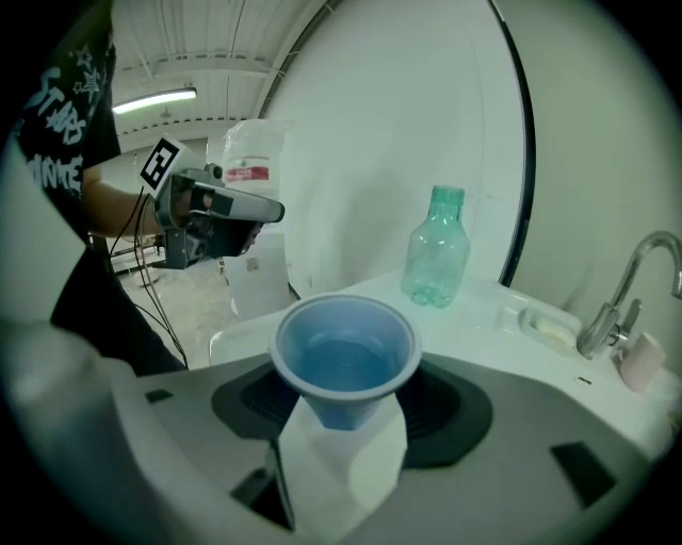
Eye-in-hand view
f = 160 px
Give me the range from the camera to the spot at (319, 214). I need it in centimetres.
About 92.1 cm
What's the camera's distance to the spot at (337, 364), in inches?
About 4.3 in
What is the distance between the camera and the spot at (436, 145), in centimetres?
About 34.1 cm
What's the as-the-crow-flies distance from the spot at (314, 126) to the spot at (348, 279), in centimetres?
About 95.7 cm
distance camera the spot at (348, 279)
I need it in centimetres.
About 80.7 cm
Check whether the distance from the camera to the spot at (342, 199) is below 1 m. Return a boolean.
True
